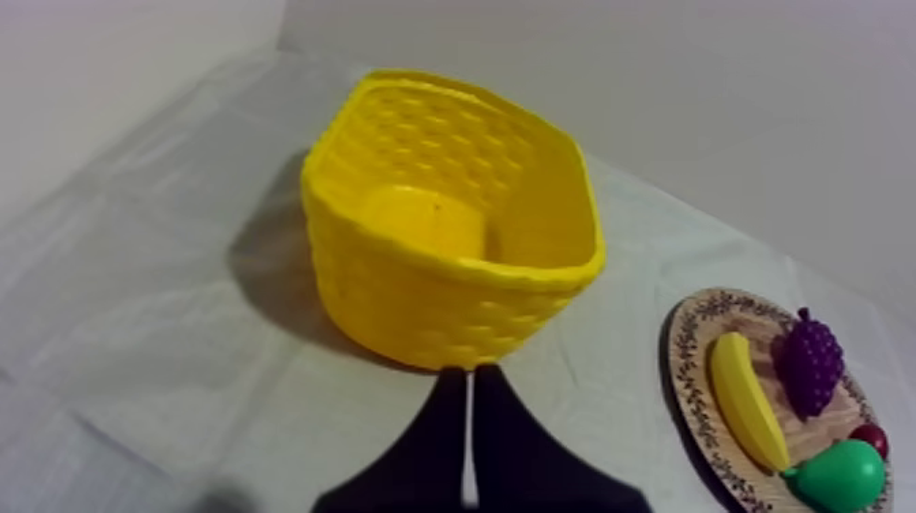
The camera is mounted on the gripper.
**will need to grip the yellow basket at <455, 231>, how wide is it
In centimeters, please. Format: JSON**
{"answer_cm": 17.6}

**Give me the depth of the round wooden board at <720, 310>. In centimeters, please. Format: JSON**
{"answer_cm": 49.4}

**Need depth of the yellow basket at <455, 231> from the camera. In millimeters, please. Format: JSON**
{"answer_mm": 469}

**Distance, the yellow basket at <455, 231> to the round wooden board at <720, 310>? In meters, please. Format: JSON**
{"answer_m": 0.284}

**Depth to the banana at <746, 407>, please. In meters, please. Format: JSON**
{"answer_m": 0.374}

